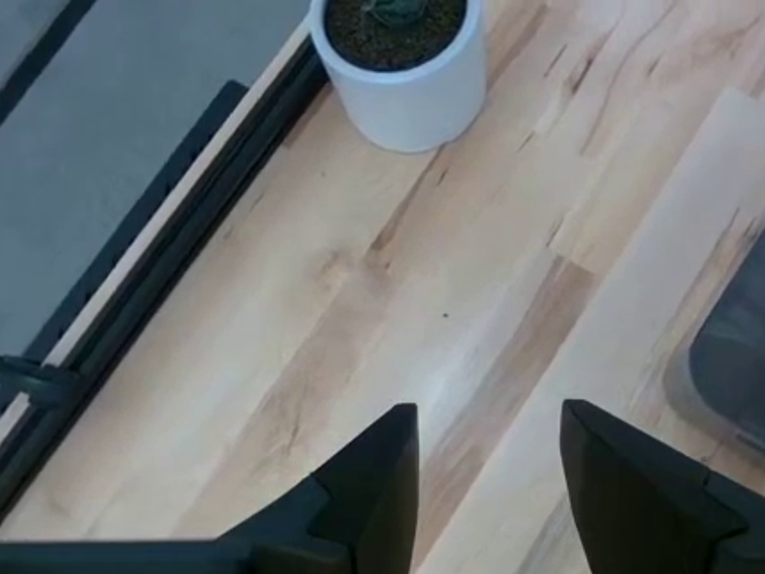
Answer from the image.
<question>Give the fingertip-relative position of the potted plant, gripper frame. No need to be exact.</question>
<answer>Head 30 mm left, 92 mm up and 248 mm forward.</answer>
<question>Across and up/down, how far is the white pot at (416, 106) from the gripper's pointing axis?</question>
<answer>To line the gripper up with the white pot at (416, 106) in its own frame, it should move 22 mm left and 62 mm up.</answer>
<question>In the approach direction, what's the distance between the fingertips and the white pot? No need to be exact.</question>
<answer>256 mm or so.</answer>
